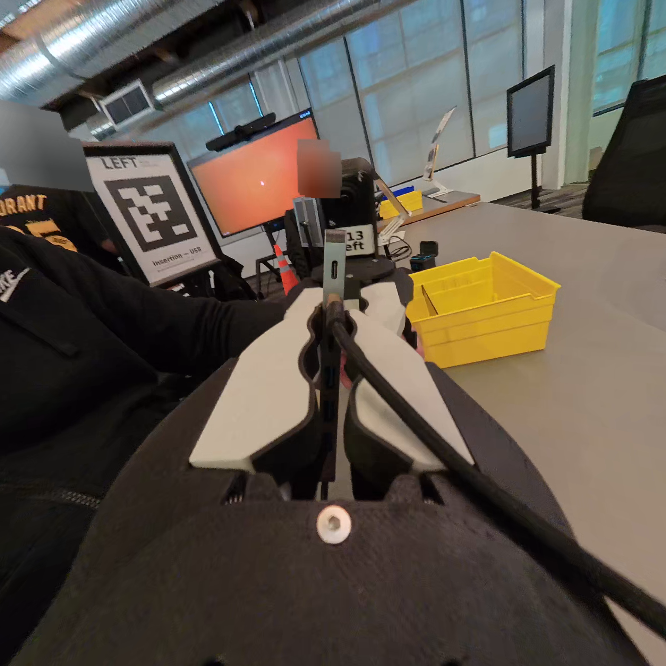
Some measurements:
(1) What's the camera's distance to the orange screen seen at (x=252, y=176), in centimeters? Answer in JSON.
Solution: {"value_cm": 347.5}
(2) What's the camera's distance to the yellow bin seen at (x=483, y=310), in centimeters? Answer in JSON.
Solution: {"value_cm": 38.2}
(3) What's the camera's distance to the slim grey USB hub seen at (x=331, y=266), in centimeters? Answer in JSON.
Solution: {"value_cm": 12.5}
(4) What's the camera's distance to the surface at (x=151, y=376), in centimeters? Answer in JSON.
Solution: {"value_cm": 37.2}
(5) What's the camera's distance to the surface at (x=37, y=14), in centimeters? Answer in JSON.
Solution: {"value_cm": 247.6}
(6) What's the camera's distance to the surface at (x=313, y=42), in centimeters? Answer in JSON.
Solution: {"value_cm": 386.6}
